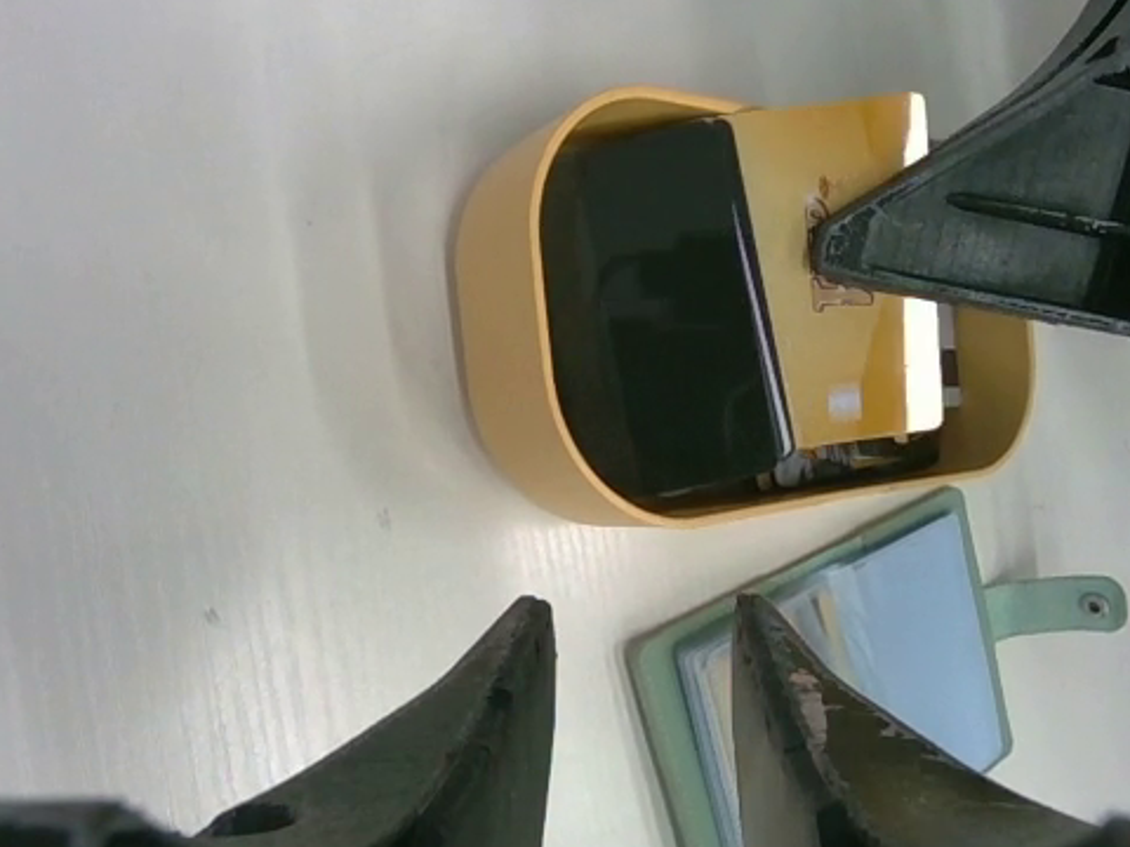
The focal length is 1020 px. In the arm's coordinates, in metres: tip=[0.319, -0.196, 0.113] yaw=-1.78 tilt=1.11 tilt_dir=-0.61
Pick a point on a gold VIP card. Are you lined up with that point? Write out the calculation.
Gold VIP card: pixel (815, 151)
Going straight down, the gripper lands at: (367, 605)
Error right in the image ~ 0.091 m
Error up in the image ~ 0.110 m
Image right, in the arm's axes = (cos(yaw), sin(yaw)) = (cos(-1.78), sin(-1.78)) = (-0.208, -0.978)
Image up, in the arm's axes = (-sin(yaw), cos(yaw)) = (0.978, -0.208)
Move = error right * image right + error up * image up = 0.091 * (-0.208, -0.978) + 0.110 * (0.978, -0.208) = (0.089, -0.112) m
New position = tip + move = (0.319, -0.196) + (0.089, -0.112) = (0.408, -0.308) m
Length of the move = sqrt(0.089**2 + (-0.112)**2) = 0.143 m
Lined up (within 0.02 m)? 0.143 >= 0.02, so no
